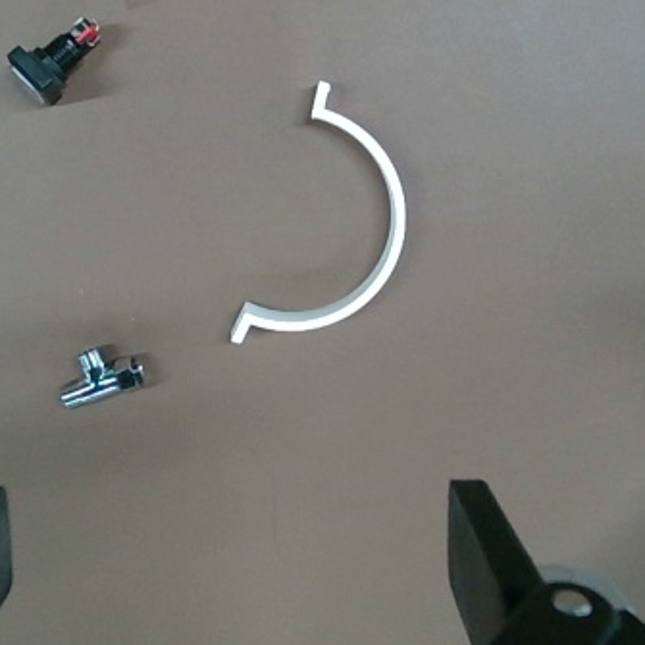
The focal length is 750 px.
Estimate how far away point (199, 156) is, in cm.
54.1
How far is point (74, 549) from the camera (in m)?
0.568
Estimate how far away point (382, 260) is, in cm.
53.5
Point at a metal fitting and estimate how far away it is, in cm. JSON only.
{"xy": [104, 382], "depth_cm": 53.9}
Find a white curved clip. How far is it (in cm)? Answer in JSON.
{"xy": [255, 314], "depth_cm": 53.1}
